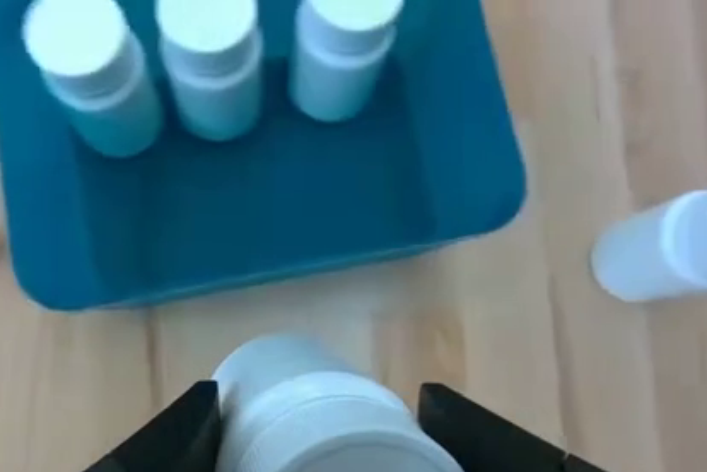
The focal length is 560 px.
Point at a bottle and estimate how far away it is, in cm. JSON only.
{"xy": [86, 52], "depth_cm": 20.0}
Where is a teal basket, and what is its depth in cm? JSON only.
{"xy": [204, 218], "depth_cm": 27.3}
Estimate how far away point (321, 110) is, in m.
0.254
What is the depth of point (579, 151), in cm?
28.4
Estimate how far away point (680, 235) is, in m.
0.218
